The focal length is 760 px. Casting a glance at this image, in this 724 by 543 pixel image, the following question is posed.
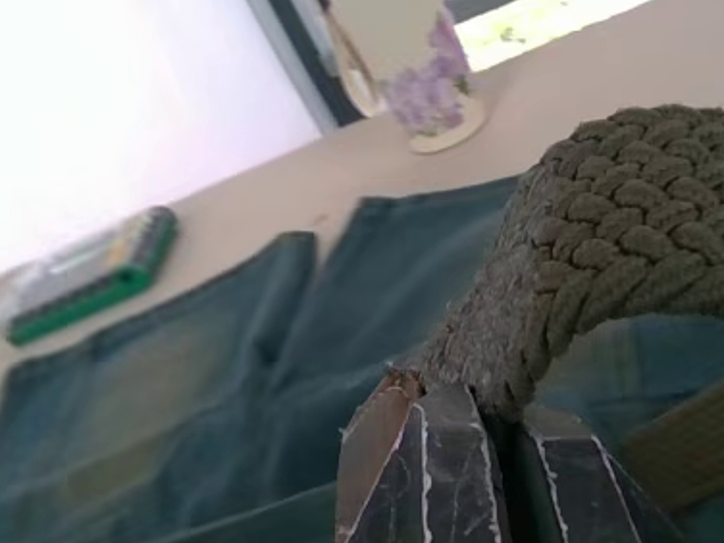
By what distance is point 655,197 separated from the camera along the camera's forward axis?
0.086m

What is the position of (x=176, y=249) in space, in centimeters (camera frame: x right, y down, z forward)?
(-15.6, -1.8, 66.7)

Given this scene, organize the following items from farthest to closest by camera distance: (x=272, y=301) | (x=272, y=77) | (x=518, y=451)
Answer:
(x=272, y=77) > (x=272, y=301) > (x=518, y=451)

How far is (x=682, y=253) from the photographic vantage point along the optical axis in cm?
8.3

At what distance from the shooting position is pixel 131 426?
0.451 metres

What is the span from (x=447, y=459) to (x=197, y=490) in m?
0.320

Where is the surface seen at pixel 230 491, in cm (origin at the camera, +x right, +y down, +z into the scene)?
(-6.1, 10.2, 35.1)

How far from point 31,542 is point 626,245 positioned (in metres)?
0.406

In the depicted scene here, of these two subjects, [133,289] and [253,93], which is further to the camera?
[253,93]

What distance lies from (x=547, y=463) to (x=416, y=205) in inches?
16.20

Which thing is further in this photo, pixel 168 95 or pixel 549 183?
pixel 168 95

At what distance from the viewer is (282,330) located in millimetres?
445

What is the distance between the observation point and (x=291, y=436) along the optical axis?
360mm

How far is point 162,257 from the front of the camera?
663 millimetres

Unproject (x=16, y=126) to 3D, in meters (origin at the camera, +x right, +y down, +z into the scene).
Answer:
(-0.399, -0.167, 0.935)

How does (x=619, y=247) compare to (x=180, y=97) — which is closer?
(x=619, y=247)

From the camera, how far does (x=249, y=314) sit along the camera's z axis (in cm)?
48.9

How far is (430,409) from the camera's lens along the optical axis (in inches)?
3.37

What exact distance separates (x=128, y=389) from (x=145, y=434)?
0.205 feet

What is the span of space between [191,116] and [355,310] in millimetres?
548

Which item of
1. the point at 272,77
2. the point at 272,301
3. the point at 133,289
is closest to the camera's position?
the point at 272,301

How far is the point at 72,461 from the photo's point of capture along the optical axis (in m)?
0.452

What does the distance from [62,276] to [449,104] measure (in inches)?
14.62
